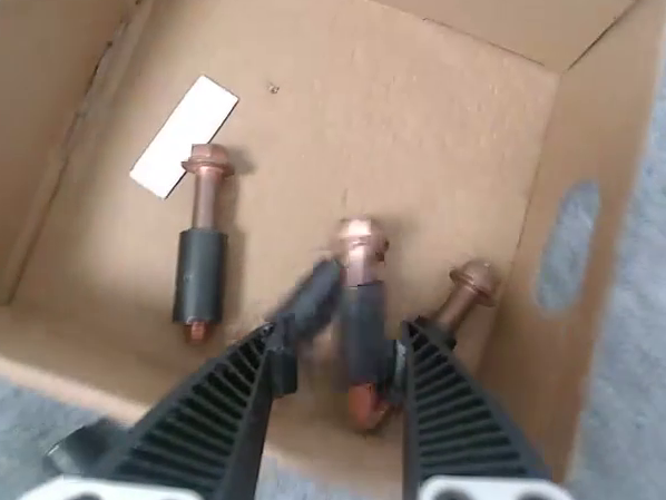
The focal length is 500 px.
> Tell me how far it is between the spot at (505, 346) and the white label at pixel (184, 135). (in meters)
0.150 m
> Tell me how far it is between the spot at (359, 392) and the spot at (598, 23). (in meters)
0.166 m
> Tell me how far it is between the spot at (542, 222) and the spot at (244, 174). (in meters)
0.121 m
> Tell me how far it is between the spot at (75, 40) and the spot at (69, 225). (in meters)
0.068 m
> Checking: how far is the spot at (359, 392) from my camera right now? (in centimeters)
18.0 cm
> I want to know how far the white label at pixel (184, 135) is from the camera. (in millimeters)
203 mm
